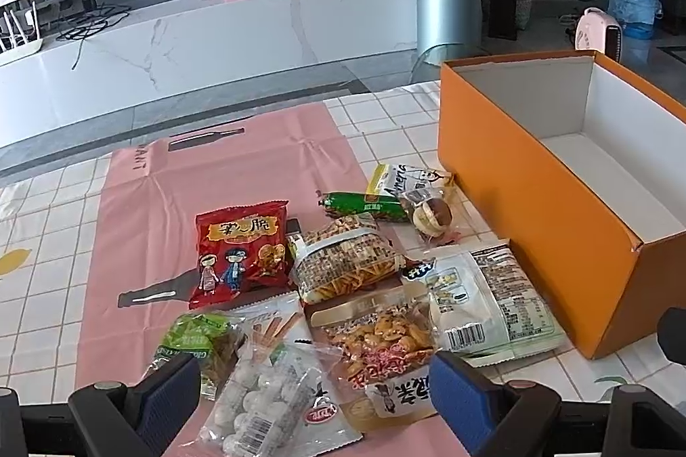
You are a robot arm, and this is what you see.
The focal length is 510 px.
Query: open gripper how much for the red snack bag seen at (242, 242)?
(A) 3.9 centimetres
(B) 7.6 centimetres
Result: B
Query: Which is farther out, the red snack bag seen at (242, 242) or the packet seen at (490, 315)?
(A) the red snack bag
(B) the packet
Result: A
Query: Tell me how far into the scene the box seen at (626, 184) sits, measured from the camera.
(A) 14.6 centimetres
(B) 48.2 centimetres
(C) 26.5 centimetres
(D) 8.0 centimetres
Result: B
